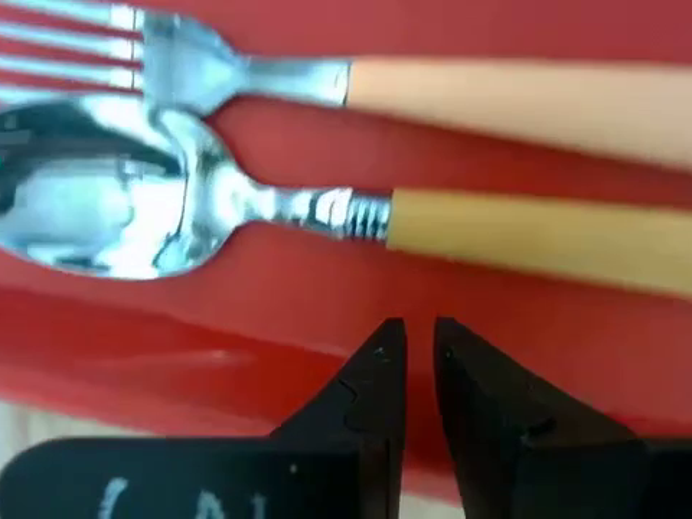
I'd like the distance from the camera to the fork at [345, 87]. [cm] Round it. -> 11
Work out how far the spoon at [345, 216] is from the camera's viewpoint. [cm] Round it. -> 12
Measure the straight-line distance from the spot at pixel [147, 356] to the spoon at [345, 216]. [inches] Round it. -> 3
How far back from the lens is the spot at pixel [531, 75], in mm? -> 101
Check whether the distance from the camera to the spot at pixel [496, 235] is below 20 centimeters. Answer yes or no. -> Yes
